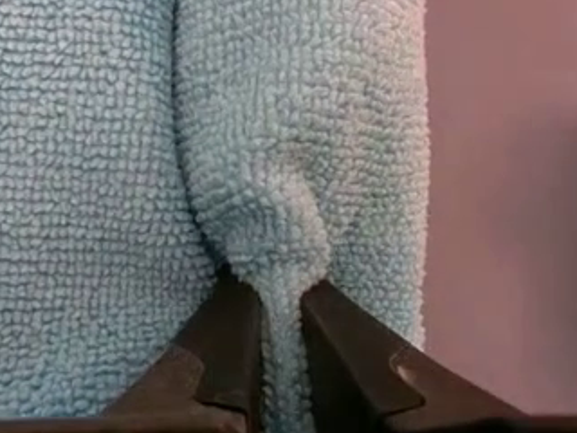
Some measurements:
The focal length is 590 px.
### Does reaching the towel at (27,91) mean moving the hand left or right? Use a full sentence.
Relative to the gripper, the towel at (27,91) is on the left.

